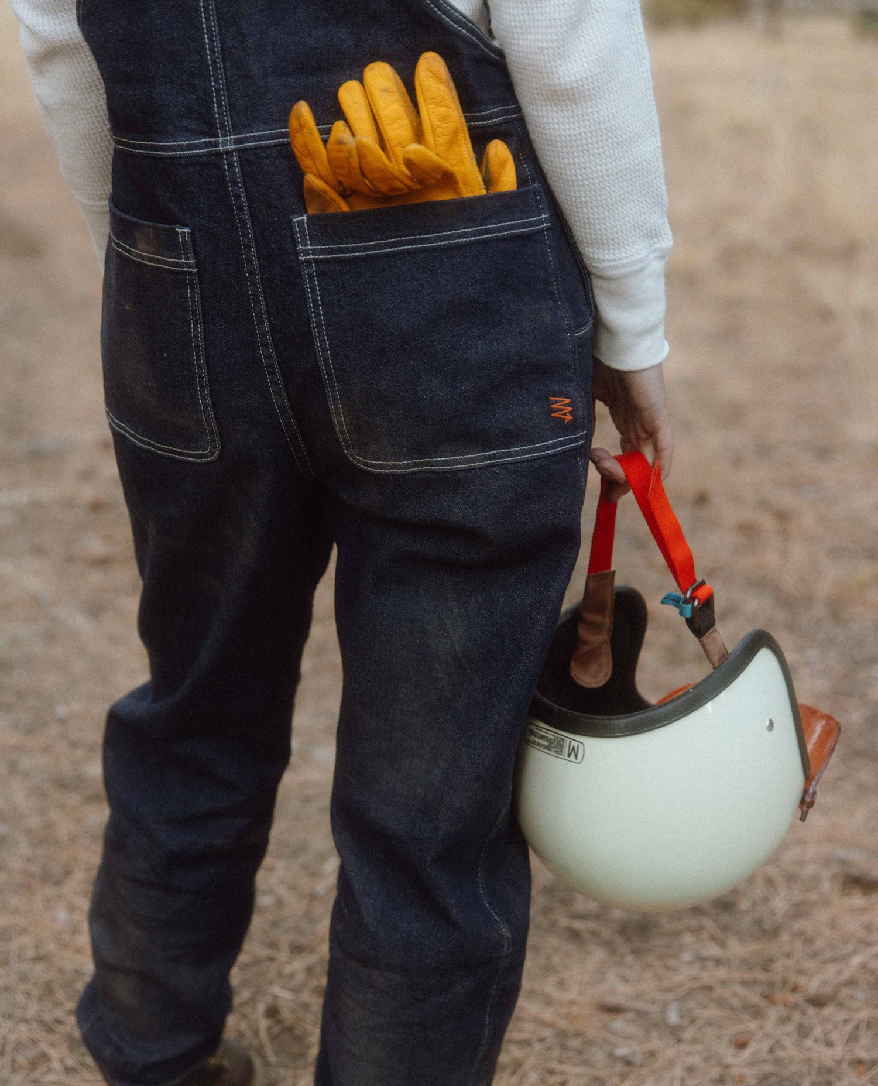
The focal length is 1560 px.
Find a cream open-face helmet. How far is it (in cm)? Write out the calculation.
Pixel: (666, 753)
Edge pixels: (634, 453), (676, 905)
Size in pixels = √((676 - 634)² + (905 - 453)²) = 454 px
Real size ≈ 39.2 cm
Distance from the camera = focal length · real size / size in pixels = 1560 · 39.2 / 454 = 134.7 cm
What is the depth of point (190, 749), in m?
1.460
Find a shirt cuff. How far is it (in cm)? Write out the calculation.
Pixel: (631, 314)
Edge pixels: (624, 368), (654, 250)
Size in pixels = √((654 - 624)² + (368 - 250)²) = 122 px
Real size ≈ 9.9 cm
Distance from the camera = focal length · real size / size in pixels = 1560 · 9.9 / 122 = 126.6 cm
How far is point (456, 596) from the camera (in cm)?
123.1
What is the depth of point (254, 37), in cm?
113.3
